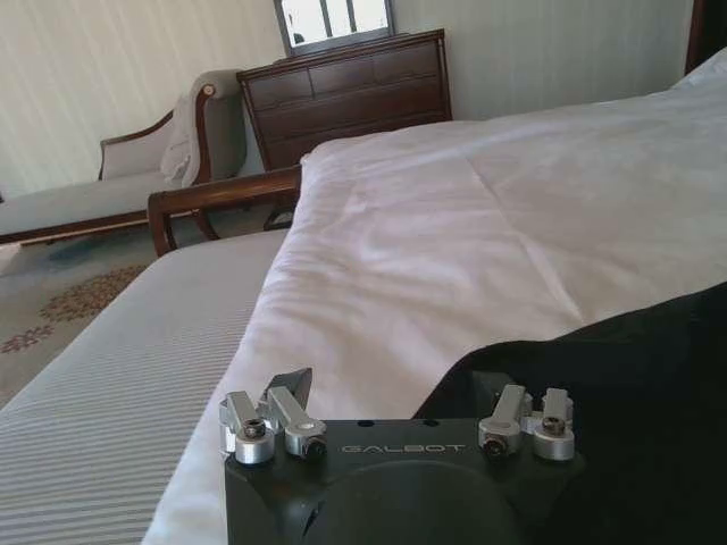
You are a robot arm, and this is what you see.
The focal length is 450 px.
point 448,152/point 661,57 farther from lens	point 661,57
point 344,78/point 668,248 farther from lens	point 344,78
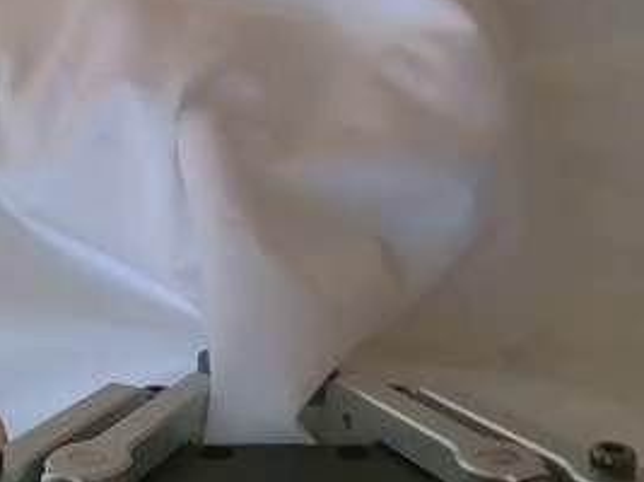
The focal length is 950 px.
point 606,222/point 587,56 farther from lens	point 587,56
point 592,34/point 640,297 farther from lens	point 592,34
